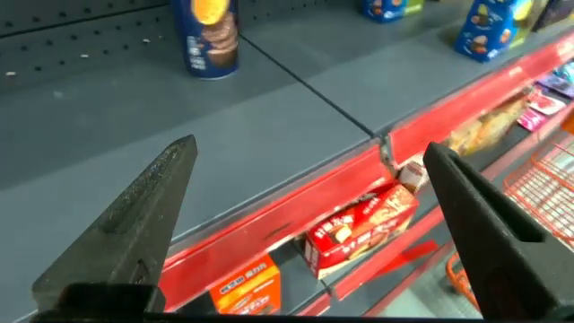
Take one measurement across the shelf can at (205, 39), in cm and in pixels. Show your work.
Physical size: about 5.8 cm
Opposite edges: (181, 39), (238, 39)
Apparent size = 238 - 181 = 57 px
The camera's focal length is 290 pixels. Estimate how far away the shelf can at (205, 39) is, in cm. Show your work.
Depth = focal length * physical size / apparent size = 290 * 5.8 / 57 = 29.5 cm
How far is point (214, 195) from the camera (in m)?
0.23
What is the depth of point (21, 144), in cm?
26.8
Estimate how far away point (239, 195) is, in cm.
22.7
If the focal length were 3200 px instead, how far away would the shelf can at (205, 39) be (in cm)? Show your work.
Depth = focal length * physical size / apparent size = 3200 * 5.8 / 57 = 325.6 cm
